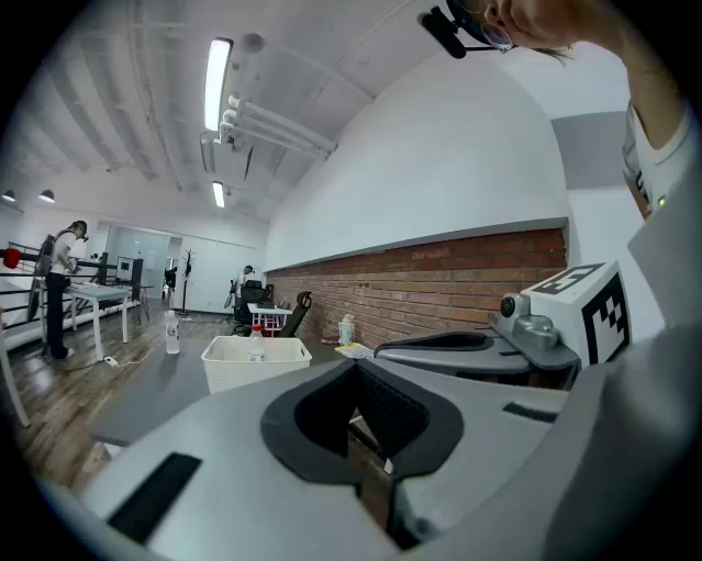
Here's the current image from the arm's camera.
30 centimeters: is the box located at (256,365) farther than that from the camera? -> Yes.
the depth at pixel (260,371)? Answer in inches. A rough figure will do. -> 17
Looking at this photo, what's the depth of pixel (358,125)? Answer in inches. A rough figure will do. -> 53
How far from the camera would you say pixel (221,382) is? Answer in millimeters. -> 388
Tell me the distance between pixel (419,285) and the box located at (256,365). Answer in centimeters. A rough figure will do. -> 81
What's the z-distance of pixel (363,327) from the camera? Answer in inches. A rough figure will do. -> 46
